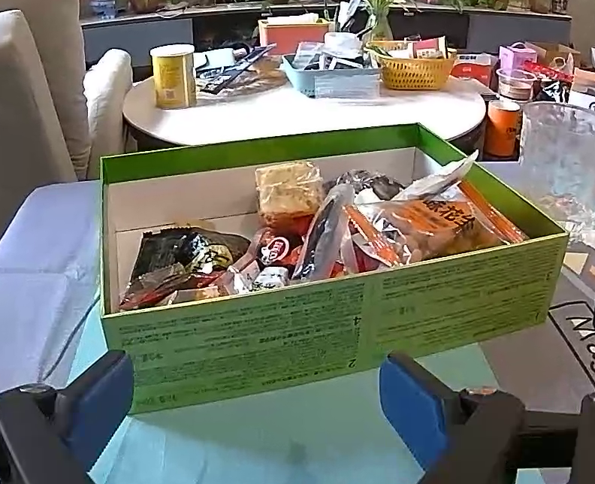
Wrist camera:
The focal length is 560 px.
Operator: Work out how far pixel (310, 50) is from the camera's viewpoint.
Robot: 111.2 centimeters.
Operator: What is the depth value of pixel (475, 195)?
Robot: 35.4 centimeters.
Operator: Determine whether pixel (218, 95) is positioned at a distance of less than 200 centimeters from the camera. Write 1 for yes and 0 for no.
Robot: 1
Operator: What is the range offset of pixel (294, 99) behind pixel (22, 381)?
Robot: 79.7 centimeters.
Operator: Straight-line distance, pixel (22, 381) to pixel (132, 55)?
Robot: 232.3 centimeters.
Operator: Is pixel (132, 55) nearer the camera than pixel (581, 385), or is it the reverse?
Robot: Pixel (581, 385).
Operator: Can you measure pixel (294, 99) to pixel (310, 50)?
Robot: 11.4 centimeters.
